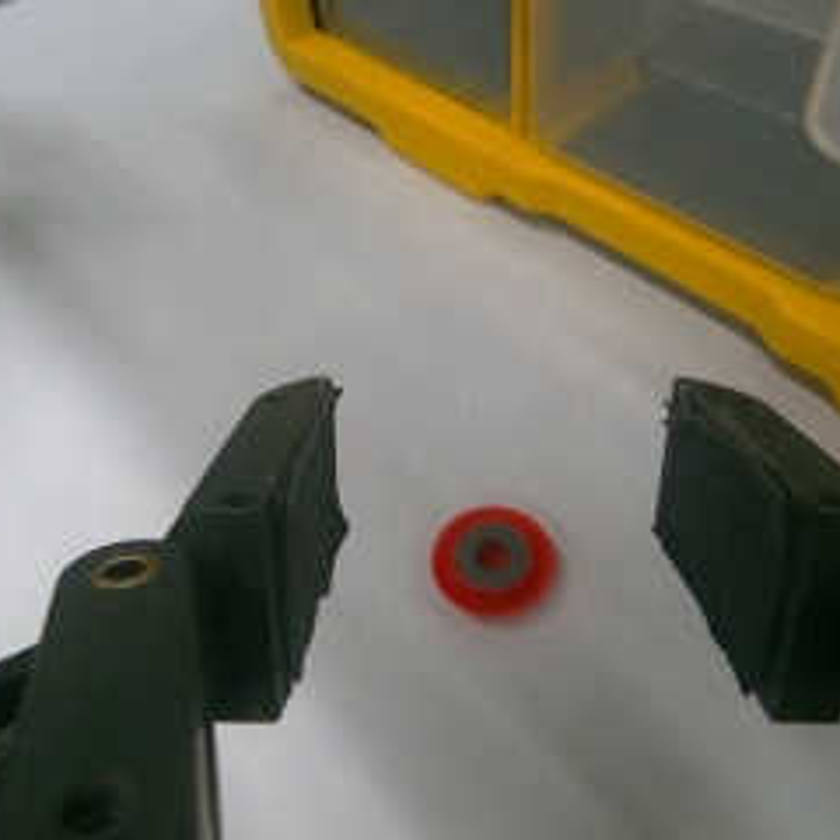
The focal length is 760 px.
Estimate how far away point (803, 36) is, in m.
0.164
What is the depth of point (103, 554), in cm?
7.1
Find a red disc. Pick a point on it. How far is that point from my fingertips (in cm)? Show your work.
Where the fingertips would meet: pixel (499, 464), depth ≈ 11.2 cm
Red disc: pixel (495, 565), depth ≈ 18.2 cm
Forward = object depth - fingertip depth = 18.2 - 11.2 = 7.0 cm
Right of the fingertips ≈ 0.4 cm
Down from the fingertips ≈ 2.8 cm
Straight-line distance = √(forward² + right² + down²) = √(7.0² + 0.4² + 2.8²) = 7.5 cm
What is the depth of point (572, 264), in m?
0.252
